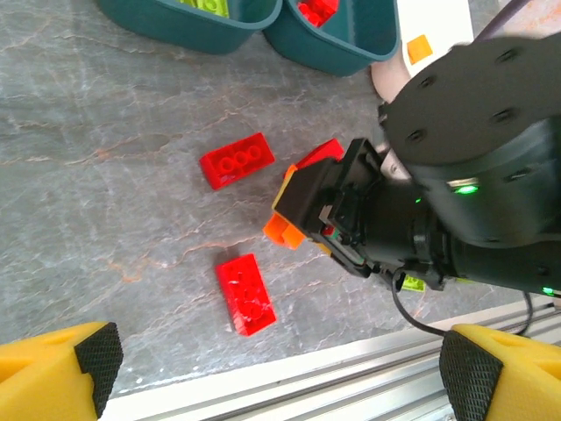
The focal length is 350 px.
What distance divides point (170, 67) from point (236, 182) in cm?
12.2

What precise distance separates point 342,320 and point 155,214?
0.22 metres

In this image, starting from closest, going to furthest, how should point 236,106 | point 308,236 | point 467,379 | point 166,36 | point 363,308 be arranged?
point 467,379 → point 308,236 → point 166,36 → point 236,106 → point 363,308

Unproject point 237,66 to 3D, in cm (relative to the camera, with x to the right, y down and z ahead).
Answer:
(-4.0, -15.0, 35.5)

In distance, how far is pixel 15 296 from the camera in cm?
23.0

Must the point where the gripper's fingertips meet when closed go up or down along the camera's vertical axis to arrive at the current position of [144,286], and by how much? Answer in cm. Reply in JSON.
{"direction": "down", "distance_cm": 2.5}

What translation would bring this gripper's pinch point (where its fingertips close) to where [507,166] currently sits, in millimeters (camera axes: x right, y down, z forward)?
(68, -48, 9)

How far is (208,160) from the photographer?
29.6 cm

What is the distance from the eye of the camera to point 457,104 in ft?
0.38

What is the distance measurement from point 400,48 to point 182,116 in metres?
0.27

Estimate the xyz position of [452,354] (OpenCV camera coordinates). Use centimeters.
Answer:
(4.5, 3.7, 8.8)

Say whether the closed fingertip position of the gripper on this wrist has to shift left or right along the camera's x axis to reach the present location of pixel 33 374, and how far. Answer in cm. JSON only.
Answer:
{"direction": "left", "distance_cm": 4.6}

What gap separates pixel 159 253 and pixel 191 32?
0.19 m

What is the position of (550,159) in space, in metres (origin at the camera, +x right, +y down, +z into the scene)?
(0.083, -0.016, 0.103)

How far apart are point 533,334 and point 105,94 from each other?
70.7 cm

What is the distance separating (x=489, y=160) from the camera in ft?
0.33

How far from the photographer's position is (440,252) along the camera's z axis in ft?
0.60

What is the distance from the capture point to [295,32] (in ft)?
1.12

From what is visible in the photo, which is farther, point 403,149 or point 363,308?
point 363,308

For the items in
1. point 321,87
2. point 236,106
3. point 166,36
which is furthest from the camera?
point 321,87

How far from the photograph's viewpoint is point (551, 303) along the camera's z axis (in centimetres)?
62.3

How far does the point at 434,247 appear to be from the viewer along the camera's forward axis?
18.2 cm

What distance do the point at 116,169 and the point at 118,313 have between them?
113 millimetres

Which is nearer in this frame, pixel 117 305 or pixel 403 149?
pixel 403 149

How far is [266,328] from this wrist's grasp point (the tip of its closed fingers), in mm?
241

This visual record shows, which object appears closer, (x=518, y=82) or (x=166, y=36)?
(x=518, y=82)

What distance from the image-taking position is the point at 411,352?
416 millimetres
